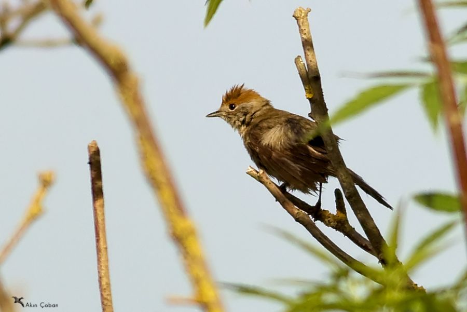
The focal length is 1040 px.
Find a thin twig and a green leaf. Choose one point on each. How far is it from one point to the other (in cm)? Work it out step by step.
Thin twig: pixel (334, 146), depth ≈ 76.0 cm
Green leaf: pixel (367, 100), depth ≈ 55.4 cm
Offset in the image plane ≈ 2.3 cm
Depth offset = 76.0 − 55.4 = 20.6 cm
Total distance = √(offset in the image plane² + depth offset²) = √(2.3² + 20.6²) = 20.7 cm
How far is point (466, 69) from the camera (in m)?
0.553
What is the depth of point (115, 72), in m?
0.500
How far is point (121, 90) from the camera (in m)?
0.501
